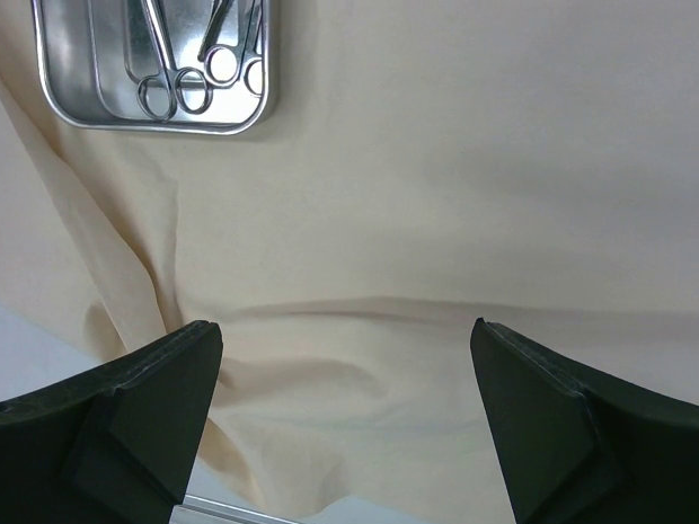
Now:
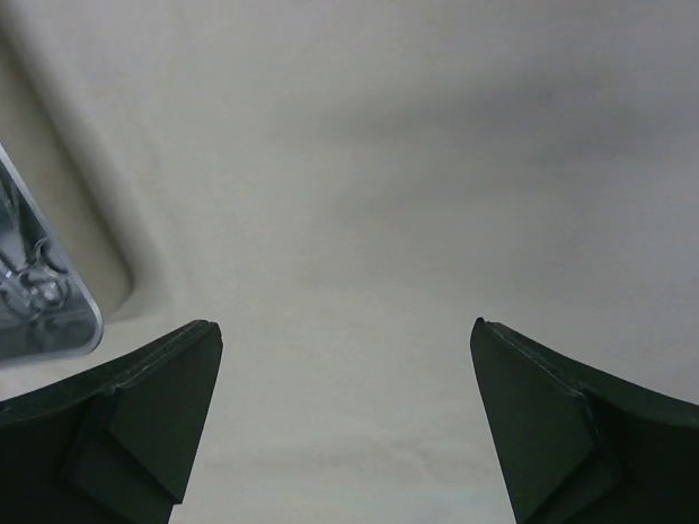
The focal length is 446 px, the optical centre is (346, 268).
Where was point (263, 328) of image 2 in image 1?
[371, 181]
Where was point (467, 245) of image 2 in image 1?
[568, 149]
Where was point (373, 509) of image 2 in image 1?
[388, 404]
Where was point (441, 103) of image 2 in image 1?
[590, 27]
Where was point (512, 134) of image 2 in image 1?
[632, 67]
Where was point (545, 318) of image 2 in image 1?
[607, 233]
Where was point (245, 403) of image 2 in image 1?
[319, 255]
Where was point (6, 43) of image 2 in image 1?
out of view
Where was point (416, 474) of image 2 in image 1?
[444, 371]
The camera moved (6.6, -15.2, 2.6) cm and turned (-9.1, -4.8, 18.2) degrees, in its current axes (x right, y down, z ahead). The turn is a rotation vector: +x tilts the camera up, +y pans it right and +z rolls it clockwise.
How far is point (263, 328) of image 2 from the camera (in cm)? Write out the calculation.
Match in image 1: (371, 181)
Lens distortion: small
With the camera's turn undone = (371, 181) rotated by (9.1, 4.8, -18.2) degrees = (369, 95)
Shift in y = 95 − 328 = -233 px
Pixels from centre = 95 − 268 = -173 px
Depth = (focal length × move down − pixels from centre × move ahead) ÷ shift = (446 × (-15.2) − (-173) × 2.6) ÷ (-233) = (-6779.2 − (-449.8)) ÷ (-233) = -6329.4 ÷ (-233) = 27.2 cm
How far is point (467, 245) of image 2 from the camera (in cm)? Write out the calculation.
Match in image 1: (568, 149)
Lens distortion: small
With the camera's turn undone = (568, 149) rotated by (9.1, 4.8, -18.2) degrees = (568, -17)
Shift in y = -17 − 245 = -262 px
Pixels from centre = -17 − 268 = -285 px
Depth = (focal length × move down − pixels from centre × move ahead) ÷ shift = (446 × (-15.2) − (-285) × 2.6) ÷ (-262) = (-6779.2 − (-741)) ÷ (-262) = -6038.2 ÷ (-262) = 23.0 cm
